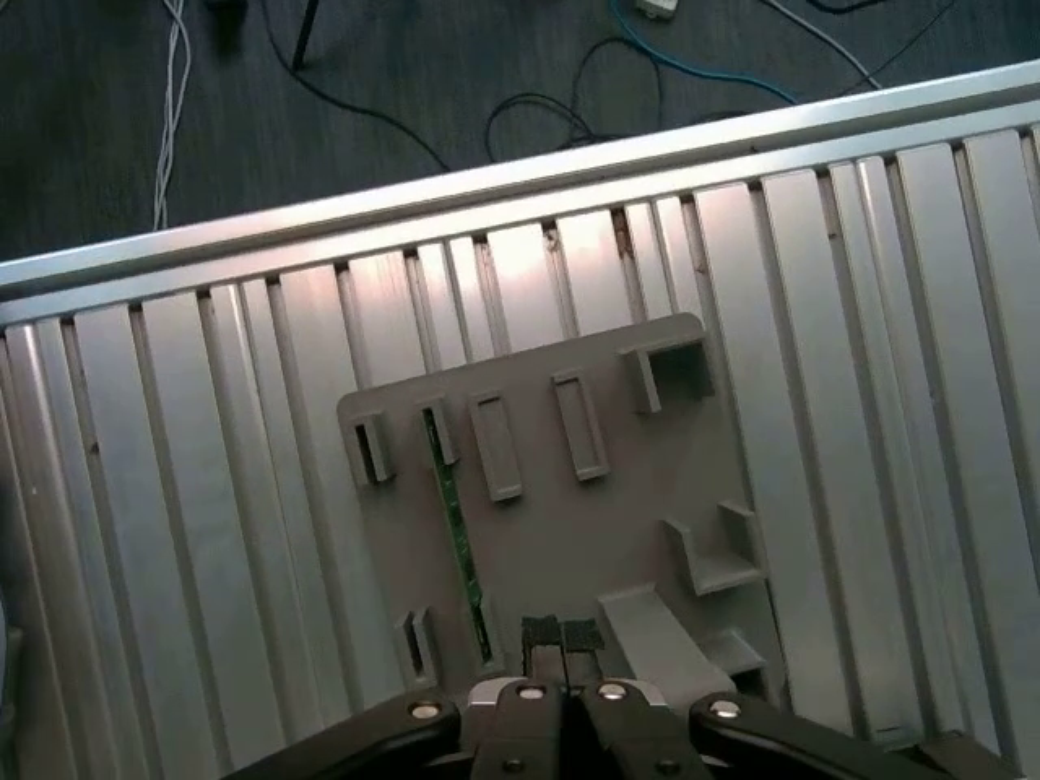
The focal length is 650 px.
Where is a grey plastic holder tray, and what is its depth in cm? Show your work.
Location: (590, 455)
Endpoints: (384, 589), (746, 502)
Size in pixels = √((746 − 384)² + (589 − 502)²) = 372 px
Physical size ≈ 20.5 cm
Distance = focal length × physical size / size in pixels = 650 × 20.5 / 372 = 35.8 cm
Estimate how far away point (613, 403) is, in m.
0.35
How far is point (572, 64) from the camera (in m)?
1.20
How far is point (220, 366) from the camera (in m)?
0.36
